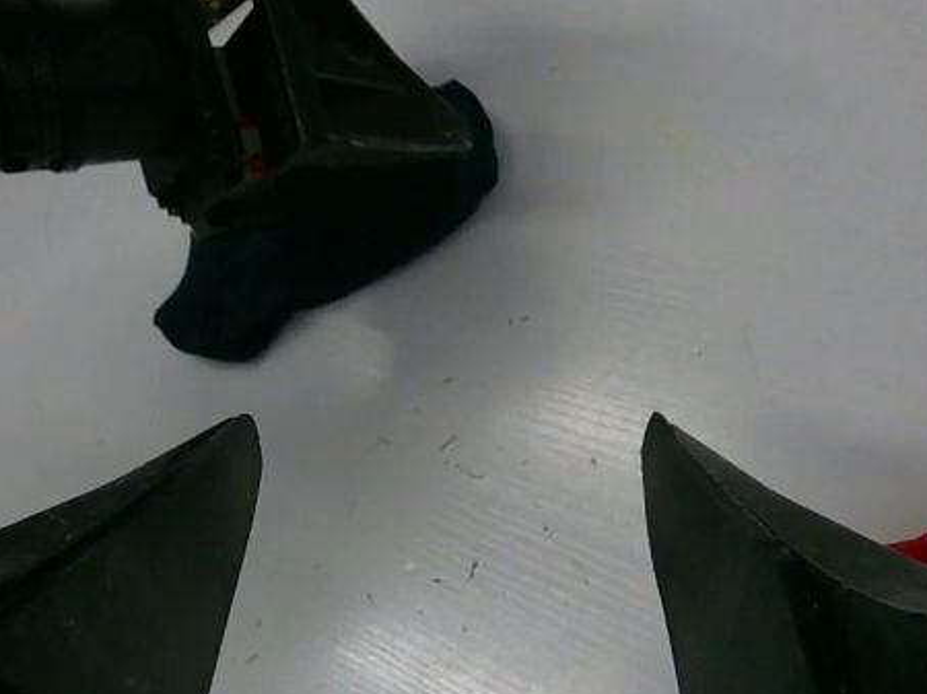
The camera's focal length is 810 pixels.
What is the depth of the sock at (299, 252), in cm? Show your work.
Actual size ≈ 19.1 cm
Edge pixels: (167, 336), (491, 133)
Apparent size = √((491 − 167)² + (336 − 133)²) = 382 px
Distance from the camera = focal length × actual size ÷ apparent size = 810 × 19.1 ÷ 382 = 40.5 cm
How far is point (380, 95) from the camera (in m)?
0.29
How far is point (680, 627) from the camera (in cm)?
11.9
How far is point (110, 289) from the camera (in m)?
0.45
